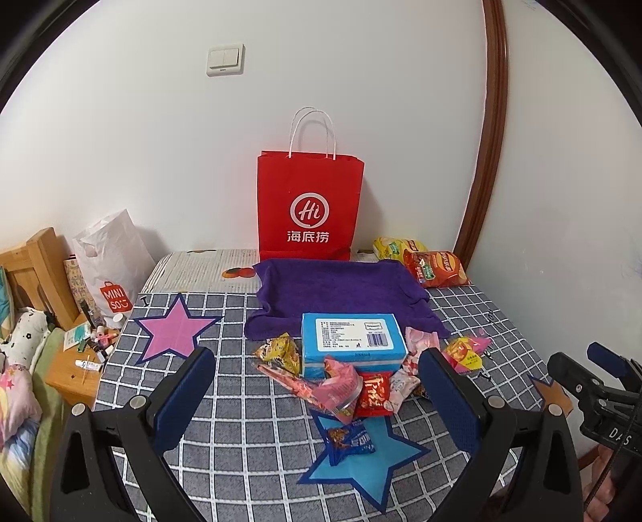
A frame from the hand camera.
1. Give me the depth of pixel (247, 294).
50.4 cm.
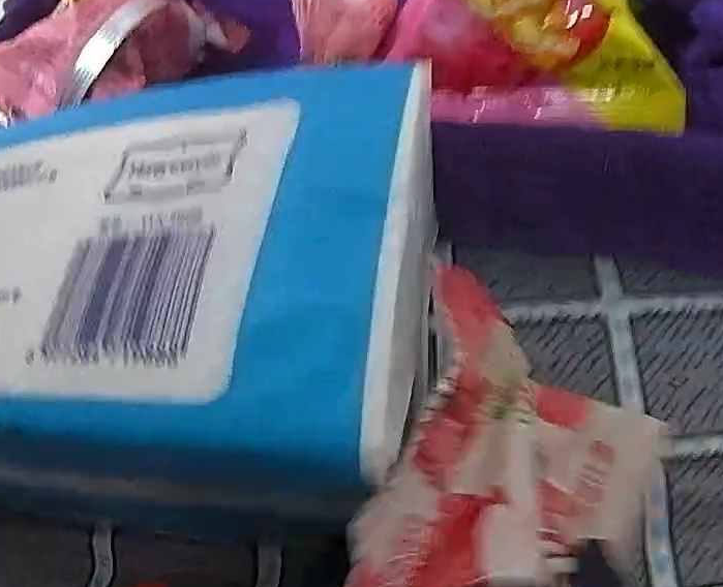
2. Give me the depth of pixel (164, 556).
13.1 cm.
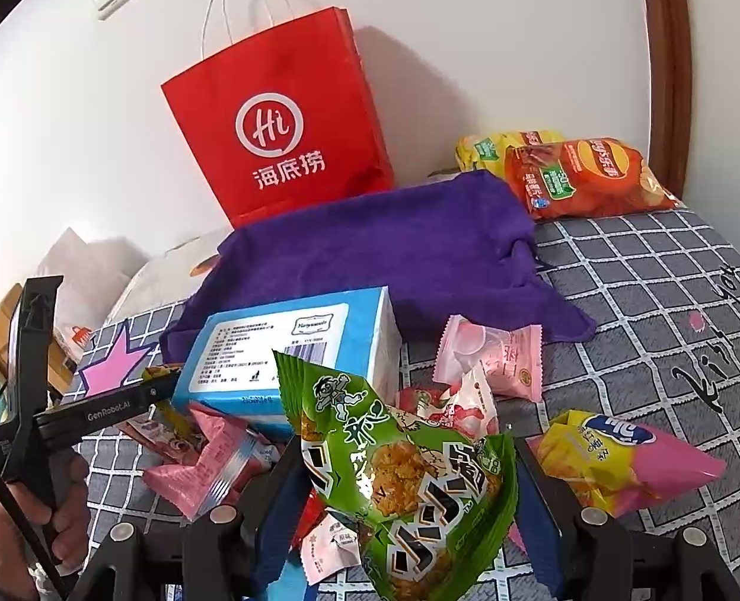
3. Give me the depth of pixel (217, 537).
6.2 cm.
